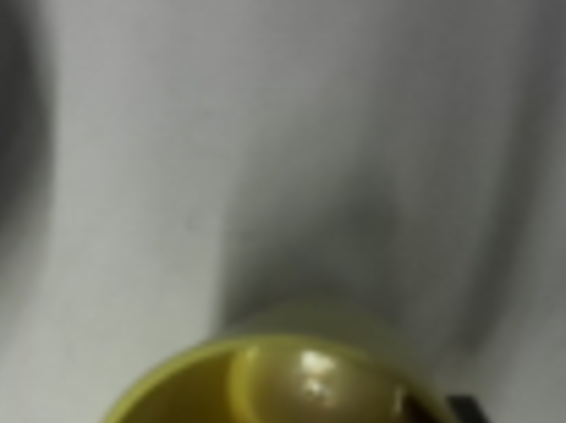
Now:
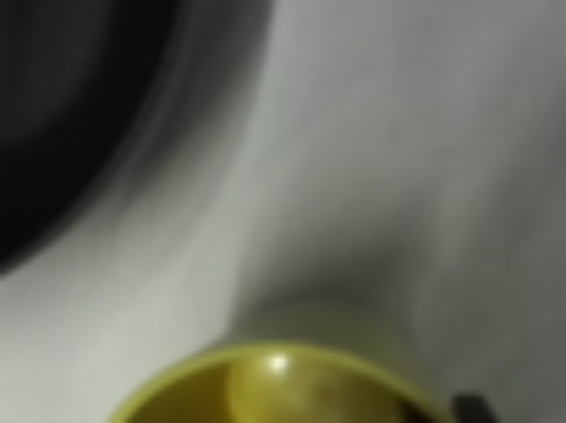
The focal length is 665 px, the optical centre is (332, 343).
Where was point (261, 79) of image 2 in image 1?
[59, 174]
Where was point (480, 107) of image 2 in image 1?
[275, 188]
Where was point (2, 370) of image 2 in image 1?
out of view
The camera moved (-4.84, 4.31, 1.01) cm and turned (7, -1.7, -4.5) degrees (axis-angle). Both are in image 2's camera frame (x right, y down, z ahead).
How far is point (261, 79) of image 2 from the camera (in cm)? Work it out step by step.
Match in image 1: (59, 174)
Lens distortion: small
With the camera's turn undone = (59, 174) rotated by (-7, 1.7, 4.5) degrees = (99, 240)
Disparity in x = 99 − 261 = -162 px
Pixels from centre = 99 − 332 = -233 px
Depth = (focal length × move right − pixels from centre × move ahead) ÷ disparity = (665 × (-4.84) − (-233) × 1.01) ÷ (-162) = (-3218.6 − (-235.33)) ÷ (-162) = -2983.27 ÷ (-162) = 18.4 cm
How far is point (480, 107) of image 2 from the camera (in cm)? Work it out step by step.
Match in image 1: (275, 188)
Lens distortion: small
With the camera's turn undone = (275, 188) rotated by (-7, 1.7, 4.5) degrees = (305, 269)
Disparity in x = 305 − 480 = -175 px
Pixels from centre = 305 − 332 = -27 px
Depth = (focal length × move right − pixels from centre × move ahead) ÷ disparity = (665 × (-4.84) − (-27) × 1.01) ÷ (-175) = (-3218.6 − (-27.27)) ÷ (-175) = -3191.33 ÷ (-175) = 18.2 cm
